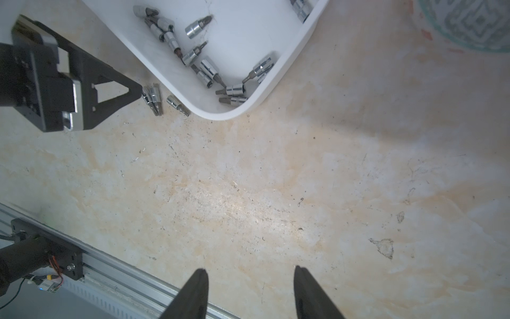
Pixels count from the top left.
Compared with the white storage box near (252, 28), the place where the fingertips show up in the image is lower.
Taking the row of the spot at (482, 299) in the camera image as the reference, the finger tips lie above it.
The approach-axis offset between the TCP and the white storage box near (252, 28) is 178 mm.
